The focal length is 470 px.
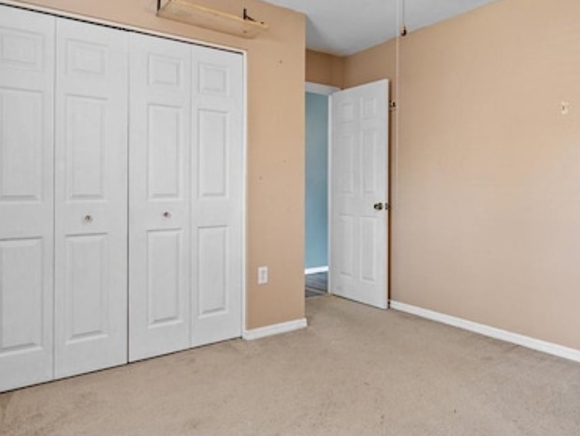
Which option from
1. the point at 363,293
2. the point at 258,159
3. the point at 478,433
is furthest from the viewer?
the point at 363,293

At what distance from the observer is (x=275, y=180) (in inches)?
137

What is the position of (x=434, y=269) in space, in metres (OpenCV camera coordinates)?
(1.18, 0.42, 3.73)

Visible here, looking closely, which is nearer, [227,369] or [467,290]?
[227,369]

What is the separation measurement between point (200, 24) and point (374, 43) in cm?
177

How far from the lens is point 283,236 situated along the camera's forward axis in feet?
11.6

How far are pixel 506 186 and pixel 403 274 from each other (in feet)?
4.13

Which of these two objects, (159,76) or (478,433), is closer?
(478,433)

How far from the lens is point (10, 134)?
2.60 meters

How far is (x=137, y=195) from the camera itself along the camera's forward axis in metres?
2.98

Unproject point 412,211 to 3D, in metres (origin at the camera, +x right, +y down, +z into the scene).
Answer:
(1.06, -0.06, 3.94)

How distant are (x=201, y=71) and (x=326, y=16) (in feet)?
3.62

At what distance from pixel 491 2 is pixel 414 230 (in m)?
1.84

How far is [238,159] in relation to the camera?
332cm

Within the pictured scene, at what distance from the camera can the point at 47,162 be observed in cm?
269

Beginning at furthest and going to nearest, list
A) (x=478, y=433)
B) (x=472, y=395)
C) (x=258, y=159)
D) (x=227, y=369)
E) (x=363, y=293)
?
(x=363, y=293) > (x=258, y=159) > (x=227, y=369) > (x=472, y=395) > (x=478, y=433)

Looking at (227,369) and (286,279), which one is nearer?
(227,369)

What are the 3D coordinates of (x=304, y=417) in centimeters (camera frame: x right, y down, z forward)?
(8, 92, 221)

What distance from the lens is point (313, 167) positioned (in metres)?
6.10

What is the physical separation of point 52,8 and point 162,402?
2.14m

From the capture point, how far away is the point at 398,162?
13.3 ft

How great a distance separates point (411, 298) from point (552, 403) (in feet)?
5.87

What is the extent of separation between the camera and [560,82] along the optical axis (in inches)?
110
